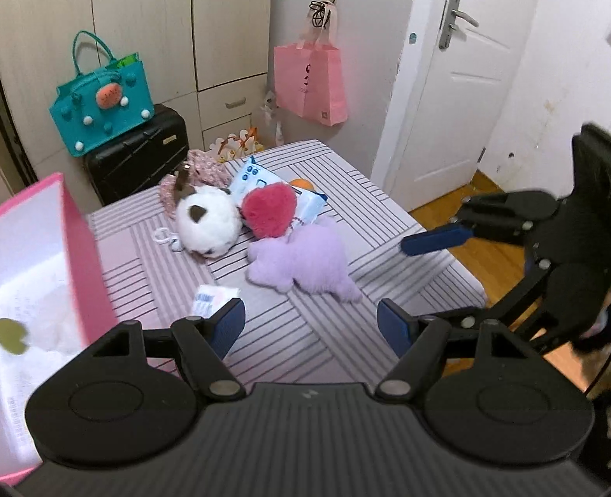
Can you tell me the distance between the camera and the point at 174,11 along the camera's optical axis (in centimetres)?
65.4

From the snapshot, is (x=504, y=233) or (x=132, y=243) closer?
(x=504, y=233)

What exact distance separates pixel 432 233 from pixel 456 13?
837 millimetres

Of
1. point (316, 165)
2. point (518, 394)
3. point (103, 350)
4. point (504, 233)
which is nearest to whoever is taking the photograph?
point (518, 394)

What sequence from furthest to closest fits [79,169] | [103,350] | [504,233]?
[79,169], [504,233], [103,350]

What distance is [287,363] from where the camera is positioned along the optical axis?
25.4 centimetres

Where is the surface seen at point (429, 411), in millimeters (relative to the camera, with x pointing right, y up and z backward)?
(25, -34, -50)

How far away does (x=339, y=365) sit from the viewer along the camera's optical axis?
0.256m

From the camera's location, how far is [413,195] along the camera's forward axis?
4.121 feet

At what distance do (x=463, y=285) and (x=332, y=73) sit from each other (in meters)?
0.746

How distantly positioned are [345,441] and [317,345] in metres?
0.233

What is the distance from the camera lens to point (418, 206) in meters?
1.367

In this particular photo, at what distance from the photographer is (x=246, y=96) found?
1.138 metres

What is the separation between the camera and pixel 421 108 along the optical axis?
0.837 meters

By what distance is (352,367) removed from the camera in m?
0.256

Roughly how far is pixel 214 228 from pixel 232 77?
3.358 ft

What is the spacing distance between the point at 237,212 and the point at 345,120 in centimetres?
76.4

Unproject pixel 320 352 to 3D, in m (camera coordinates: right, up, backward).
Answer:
(0.014, -0.098, -0.264)

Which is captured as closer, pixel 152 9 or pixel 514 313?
pixel 514 313

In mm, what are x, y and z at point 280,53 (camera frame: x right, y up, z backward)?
(-92, 701, -875)

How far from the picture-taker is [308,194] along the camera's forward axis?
329 millimetres

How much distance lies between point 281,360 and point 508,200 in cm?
23.9

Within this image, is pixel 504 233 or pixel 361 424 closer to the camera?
pixel 361 424
